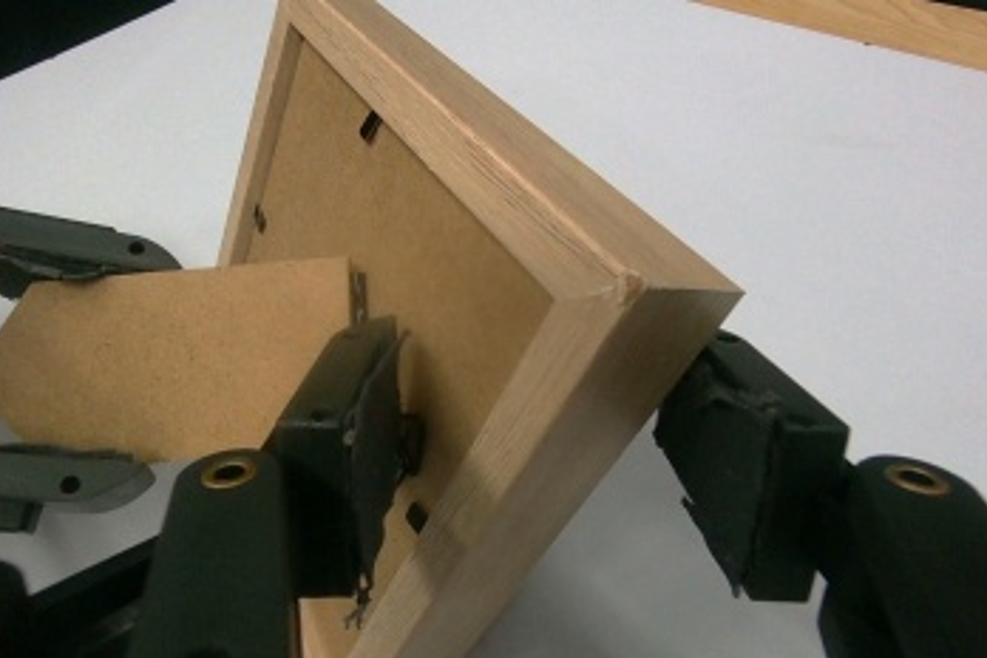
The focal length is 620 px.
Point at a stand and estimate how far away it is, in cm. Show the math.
Position in the image: (154, 353)
Endpoints: (155, 273), (172, 462)
Size in the image = √((172 - 155)² + (462 - 273)²) = 190 px
Physical size ≈ 3.8 cm
Distance = focal length · physical size / size in the image = 620 · 3.8 / 190 = 12.4 cm
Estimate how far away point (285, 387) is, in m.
0.120
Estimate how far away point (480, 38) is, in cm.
33.8
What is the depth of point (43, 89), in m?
0.373
